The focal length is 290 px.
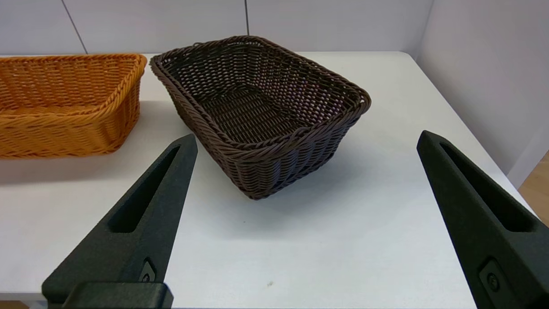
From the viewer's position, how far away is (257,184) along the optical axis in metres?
0.333

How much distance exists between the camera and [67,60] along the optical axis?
0.494 meters

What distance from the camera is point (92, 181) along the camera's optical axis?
0.396m

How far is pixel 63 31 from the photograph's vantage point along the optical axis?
707mm

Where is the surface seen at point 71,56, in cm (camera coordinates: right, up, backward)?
(-34.3, 16.5, -49.3)

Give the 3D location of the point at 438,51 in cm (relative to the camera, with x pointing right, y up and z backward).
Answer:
(34.5, 21.5, -59.7)

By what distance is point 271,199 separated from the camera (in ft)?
1.176

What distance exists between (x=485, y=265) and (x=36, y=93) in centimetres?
66.9

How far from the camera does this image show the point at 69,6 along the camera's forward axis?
666 mm

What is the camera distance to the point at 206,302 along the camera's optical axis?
0.266 metres

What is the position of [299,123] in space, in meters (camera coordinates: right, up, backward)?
(0.039, 0.048, -0.453)

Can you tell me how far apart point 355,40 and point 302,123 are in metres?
0.362

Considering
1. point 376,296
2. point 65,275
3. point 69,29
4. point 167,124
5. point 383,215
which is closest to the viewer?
point 65,275

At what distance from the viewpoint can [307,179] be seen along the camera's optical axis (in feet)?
1.259

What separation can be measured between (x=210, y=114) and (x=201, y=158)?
0.324 feet

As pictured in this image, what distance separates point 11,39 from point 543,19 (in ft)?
3.479

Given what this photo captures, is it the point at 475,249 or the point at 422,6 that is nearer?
the point at 475,249

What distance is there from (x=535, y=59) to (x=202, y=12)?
614 millimetres

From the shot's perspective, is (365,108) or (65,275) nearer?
(65,275)

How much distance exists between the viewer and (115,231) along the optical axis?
8.0 cm

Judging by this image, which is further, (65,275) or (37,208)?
(37,208)

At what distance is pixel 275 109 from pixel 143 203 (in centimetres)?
41.5

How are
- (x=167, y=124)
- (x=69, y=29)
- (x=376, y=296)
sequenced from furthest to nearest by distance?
(x=69, y=29) → (x=167, y=124) → (x=376, y=296)
